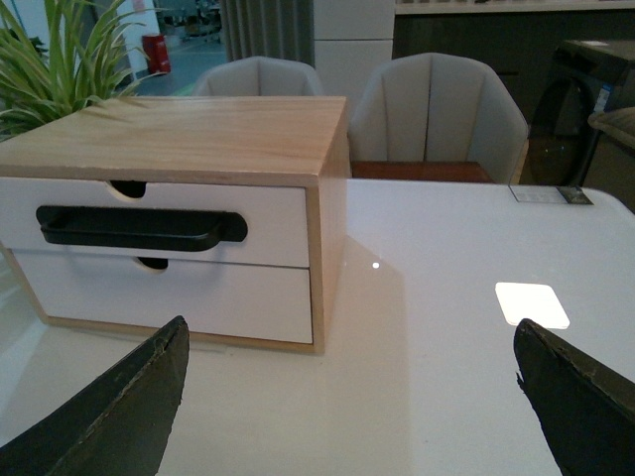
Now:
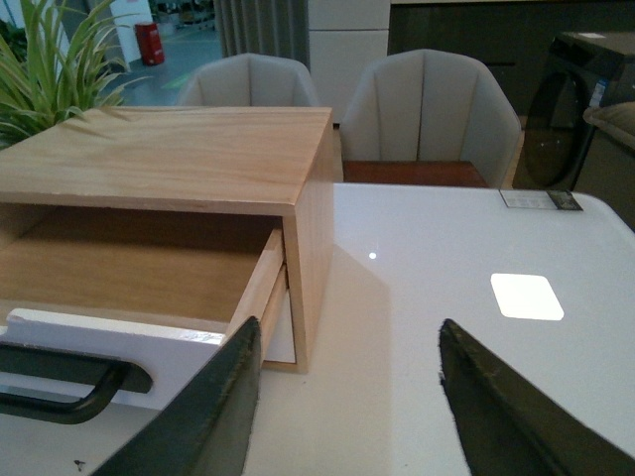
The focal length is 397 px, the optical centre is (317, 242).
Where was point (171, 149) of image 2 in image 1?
[191, 130]
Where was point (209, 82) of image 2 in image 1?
[219, 84]
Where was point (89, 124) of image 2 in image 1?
[109, 111]
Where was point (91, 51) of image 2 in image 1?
[109, 45]
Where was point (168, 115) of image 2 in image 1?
[185, 103]
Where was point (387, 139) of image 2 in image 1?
[394, 140]
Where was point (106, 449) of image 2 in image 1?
hidden
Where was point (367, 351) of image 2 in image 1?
[383, 334]
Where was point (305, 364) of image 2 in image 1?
[322, 344]
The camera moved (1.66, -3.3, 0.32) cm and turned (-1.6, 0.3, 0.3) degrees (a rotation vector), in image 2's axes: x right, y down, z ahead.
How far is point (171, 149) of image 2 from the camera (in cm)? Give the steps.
In image 1: (191, 130)
Lens distortion: small
Corrected for the turn = (191, 130) rotated by (1.6, -0.3, -0.3) degrees = (187, 118)
Shift in y = 118 - 149 = -31 px
Pixels from centre = 118 - 242 = -124 px
Depth = (focal length * move down - pixels from centre * move ahead) / shift = (397 * (-3.3) - (-124) * 0.32) / (-31) = (-1310.1 - (-39.68)) / (-31) = -1270.42 / (-31) = 41.0 cm
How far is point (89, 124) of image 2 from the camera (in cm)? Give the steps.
In image 1: (109, 111)
Lens distortion: small
Corrected for the turn = (109, 111) rotated by (1.6, -0.3, -0.3) degrees = (104, 99)
Shift in y = 99 - 124 = -25 px
Pixels from centre = 99 - 242 = -143 px
Depth = (focal length * move down - pixels from centre * move ahead) / shift = (397 * (-3.3) - (-143) * 0.32) / (-25) = (-1310.1 - (-45.76)) / (-25) = -1264.34 / (-25) = 50.6 cm
